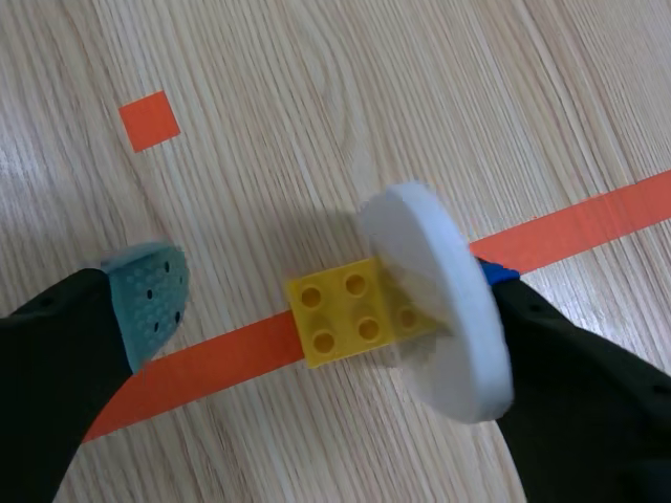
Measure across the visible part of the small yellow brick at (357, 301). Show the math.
Actual span ≈ 3.1 cm
Edge pixels: (346, 264), (373, 349)
Apparent span = √((373 − 346)² + (349 − 264)²) = 89 px
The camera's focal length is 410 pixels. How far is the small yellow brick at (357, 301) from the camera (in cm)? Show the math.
Depth = focal length × actual span / apparent span = 410 × 3.1 / 89 = 14.3 cm
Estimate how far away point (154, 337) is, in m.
0.121
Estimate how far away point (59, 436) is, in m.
0.084
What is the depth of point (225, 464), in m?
0.157
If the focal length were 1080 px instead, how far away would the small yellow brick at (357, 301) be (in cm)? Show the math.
Depth = focal length × actual span / apparent span = 1080 × 3.1 / 89 = 37.6 cm
